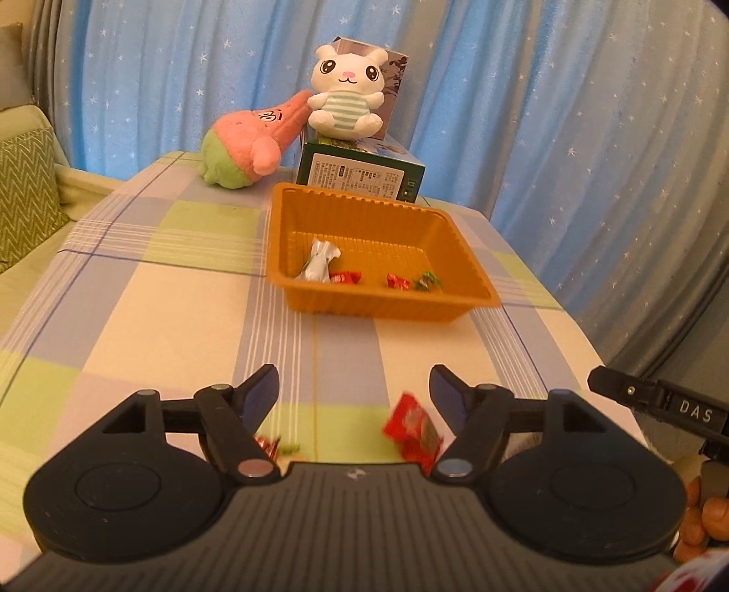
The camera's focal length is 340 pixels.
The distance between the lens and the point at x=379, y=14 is 639 millimeters.
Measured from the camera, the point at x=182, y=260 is 386 millimeters away.
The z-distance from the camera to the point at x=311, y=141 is 488 millimeters.
